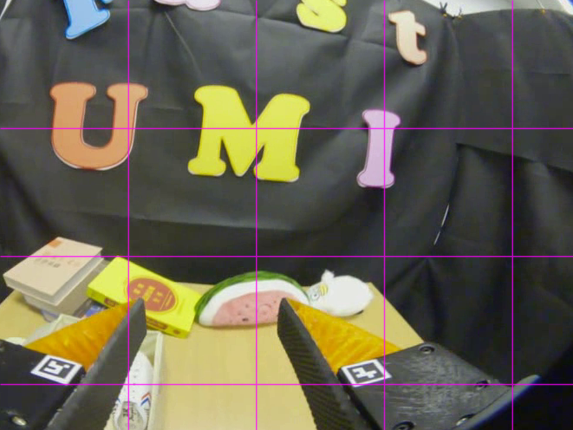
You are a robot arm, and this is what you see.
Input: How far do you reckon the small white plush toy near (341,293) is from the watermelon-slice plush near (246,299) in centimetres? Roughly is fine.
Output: 26
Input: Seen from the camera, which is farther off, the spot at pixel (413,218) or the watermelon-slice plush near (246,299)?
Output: spot at pixel (413,218)
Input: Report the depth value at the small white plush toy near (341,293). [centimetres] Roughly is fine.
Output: 73
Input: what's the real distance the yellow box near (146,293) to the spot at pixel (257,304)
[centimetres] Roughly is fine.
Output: 27
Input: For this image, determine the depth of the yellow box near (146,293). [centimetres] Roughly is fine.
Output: 59
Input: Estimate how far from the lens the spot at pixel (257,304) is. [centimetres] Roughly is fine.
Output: 66
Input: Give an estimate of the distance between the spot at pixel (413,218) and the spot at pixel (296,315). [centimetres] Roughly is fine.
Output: 101
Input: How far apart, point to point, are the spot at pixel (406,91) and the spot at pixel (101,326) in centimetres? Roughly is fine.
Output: 106
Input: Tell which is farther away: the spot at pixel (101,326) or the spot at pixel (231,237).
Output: spot at pixel (231,237)
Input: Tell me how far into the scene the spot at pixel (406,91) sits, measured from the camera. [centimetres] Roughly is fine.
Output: 84
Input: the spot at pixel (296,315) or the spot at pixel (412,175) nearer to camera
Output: spot at pixel (296,315)
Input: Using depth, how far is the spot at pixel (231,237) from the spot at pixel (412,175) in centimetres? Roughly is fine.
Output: 70
